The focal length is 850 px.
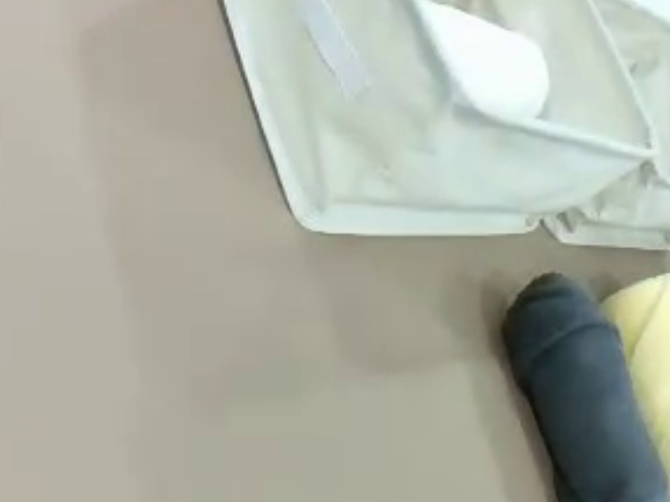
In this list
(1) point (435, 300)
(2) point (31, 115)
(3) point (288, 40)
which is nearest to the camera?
(2) point (31, 115)

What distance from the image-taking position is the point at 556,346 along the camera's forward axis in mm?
564

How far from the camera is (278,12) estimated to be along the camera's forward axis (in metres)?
0.53

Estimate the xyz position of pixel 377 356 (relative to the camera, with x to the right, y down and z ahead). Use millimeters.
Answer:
(25, 64, 510)

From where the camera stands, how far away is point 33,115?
0.42m

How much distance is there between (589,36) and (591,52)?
15 millimetres

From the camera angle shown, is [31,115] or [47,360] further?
[31,115]

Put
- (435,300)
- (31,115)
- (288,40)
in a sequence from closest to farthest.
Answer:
(31,115) < (288,40) < (435,300)

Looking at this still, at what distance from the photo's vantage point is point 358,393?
486 mm

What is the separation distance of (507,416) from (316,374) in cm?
17.4

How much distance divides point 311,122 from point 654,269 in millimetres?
512

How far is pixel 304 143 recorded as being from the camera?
51.0cm

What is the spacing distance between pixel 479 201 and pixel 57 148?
0.929ft

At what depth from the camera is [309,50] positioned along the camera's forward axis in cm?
50.4

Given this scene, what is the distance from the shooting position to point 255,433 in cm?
42.4

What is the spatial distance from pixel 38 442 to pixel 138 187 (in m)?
0.15

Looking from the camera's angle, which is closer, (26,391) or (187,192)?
(26,391)

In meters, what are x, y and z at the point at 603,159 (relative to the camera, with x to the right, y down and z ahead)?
(0.187, -0.066, 0.572)

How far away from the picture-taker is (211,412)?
411mm

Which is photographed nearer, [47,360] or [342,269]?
[47,360]

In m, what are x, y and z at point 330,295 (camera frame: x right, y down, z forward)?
(-0.003, 0.026, 0.506)

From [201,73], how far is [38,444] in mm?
263

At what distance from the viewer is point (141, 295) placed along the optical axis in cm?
41.4
